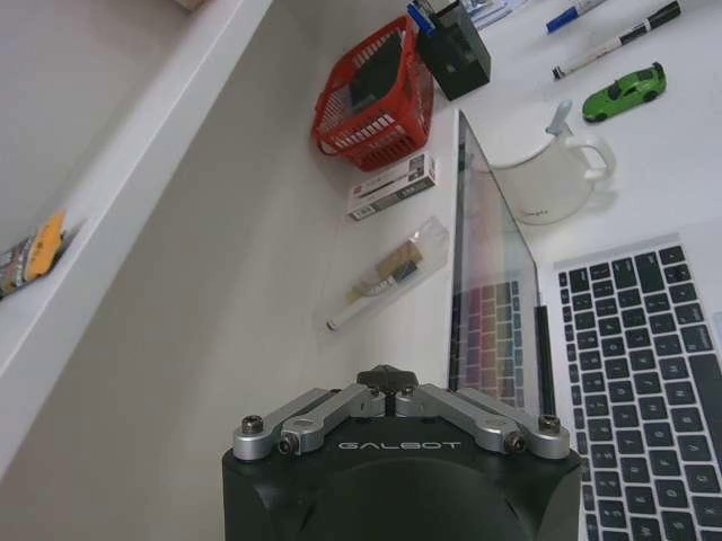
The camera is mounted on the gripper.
Query: i need the depth for the surface at (608, 445)
Report lengths in mm. Number only.
Result: 320
Query: Kindly provide the distance between the surface at (632, 452) and the surface at (209, 49). Report lengths in mm. Number only.
Result: 398
Query: Taking depth into account, what's the distance between the surface at (262, 400) and the surface at (423, 83) (mm)? Number only.
Result: 538
Query: How much distance lies between the surface at (169, 269) and the surface at (608, 445), point to point (mm)? Number only.
Result: 446
Query: For this image, determine the depth of the surface at (423, 83). Report lengths in mm. Number only.
Result: 707
Query: Let me know the depth of the surface at (93, 112). Report lengths in mm. Number only.
Result: 460
